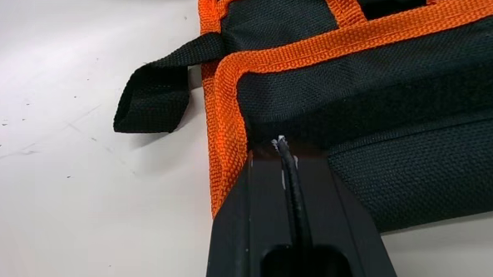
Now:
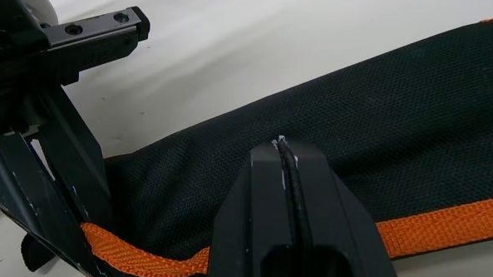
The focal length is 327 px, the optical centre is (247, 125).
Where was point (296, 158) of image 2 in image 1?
on the gripper
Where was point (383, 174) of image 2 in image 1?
moved
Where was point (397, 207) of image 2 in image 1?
moved
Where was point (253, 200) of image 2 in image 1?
on the gripper
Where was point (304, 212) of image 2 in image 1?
on the gripper
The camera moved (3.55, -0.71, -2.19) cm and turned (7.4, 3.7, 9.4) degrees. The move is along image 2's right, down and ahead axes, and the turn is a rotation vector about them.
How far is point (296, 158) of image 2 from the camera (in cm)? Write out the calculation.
Same point in image 1: it moves with the camera, so can't triangulate
Estimated depth ≈ 7.6 cm
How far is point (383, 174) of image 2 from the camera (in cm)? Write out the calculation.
Same point in image 1: it moved, so can't triangulate
Estimated depth ≈ 9.7 cm
